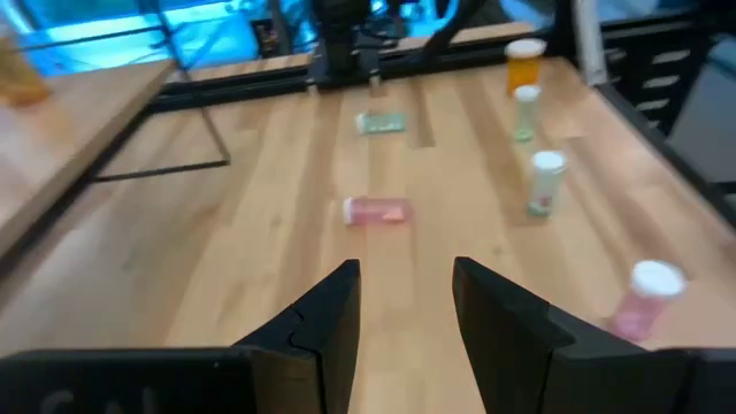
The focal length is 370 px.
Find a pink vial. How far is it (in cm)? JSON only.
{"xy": [366, 211], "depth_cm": 38.5}
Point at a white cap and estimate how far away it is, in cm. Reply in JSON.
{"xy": [658, 280], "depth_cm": 22.6}
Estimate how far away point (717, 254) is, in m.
0.303
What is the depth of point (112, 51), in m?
3.478
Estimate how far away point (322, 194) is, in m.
0.433
